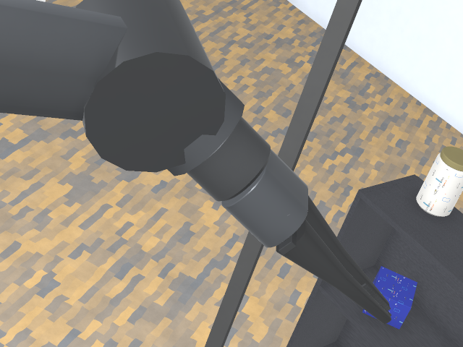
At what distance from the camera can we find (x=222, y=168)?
627 millimetres

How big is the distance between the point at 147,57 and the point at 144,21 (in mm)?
42

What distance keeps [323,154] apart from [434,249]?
140.2 centimetres

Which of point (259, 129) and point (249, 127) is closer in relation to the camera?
point (249, 127)

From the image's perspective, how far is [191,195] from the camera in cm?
276.6

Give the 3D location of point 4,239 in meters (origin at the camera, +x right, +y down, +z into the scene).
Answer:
(-0.626, 0.183, 2.355)

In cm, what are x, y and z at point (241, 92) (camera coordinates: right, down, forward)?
(4.2, -32.7, 342.8)

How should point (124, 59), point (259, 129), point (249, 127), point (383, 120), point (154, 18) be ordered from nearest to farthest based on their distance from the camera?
point (124, 59) → point (154, 18) → point (249, 127) → point (259, 129) → point (383, 120)

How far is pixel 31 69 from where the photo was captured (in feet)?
1.738

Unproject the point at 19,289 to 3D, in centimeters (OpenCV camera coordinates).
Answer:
(-55.1, 30.2, 222.1)

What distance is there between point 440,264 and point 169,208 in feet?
3.559

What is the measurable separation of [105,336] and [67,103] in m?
1.690

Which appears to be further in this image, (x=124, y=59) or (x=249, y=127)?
(x=249, y=127)

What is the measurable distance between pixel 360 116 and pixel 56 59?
10.113 ft

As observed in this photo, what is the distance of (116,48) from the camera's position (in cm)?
56.8

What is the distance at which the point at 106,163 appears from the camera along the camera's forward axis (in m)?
2.776

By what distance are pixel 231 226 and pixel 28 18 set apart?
218.2 cm

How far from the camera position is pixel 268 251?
2643mm

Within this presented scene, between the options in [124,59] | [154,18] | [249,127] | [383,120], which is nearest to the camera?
[124,59]

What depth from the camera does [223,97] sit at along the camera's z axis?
59.3 cm

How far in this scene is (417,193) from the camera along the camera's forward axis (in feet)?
6.574

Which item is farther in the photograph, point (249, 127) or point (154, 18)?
point (249, 127)

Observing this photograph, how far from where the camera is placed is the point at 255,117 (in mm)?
3293
